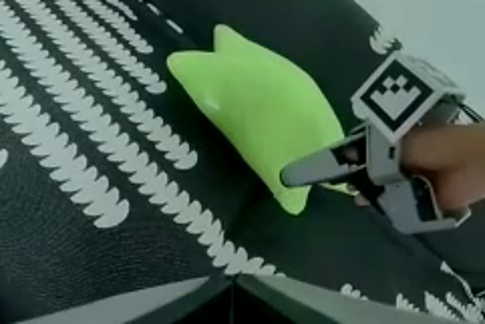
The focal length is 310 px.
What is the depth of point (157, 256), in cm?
30.9
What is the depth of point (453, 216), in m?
0.23
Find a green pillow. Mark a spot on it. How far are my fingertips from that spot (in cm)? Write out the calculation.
Where the fingertips would meet: pixel (256, 266), depth ≈ 11.0 cm
Green pillow: pixel (274, 115), depth ≈ 42.8 cm
Ahead = object depth - fingertip depth = 42.8 - 11.0 = 31.8 cm
Right of the fingertips ≈ 4.7 cm
Down from the fingertips ≈ -6.8 cm
Straight-line distance = √(ahead² + right² + down²) = √(31.8² + 4.7² + (-6.8)²) = 32.9 cm
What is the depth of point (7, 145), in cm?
28.9
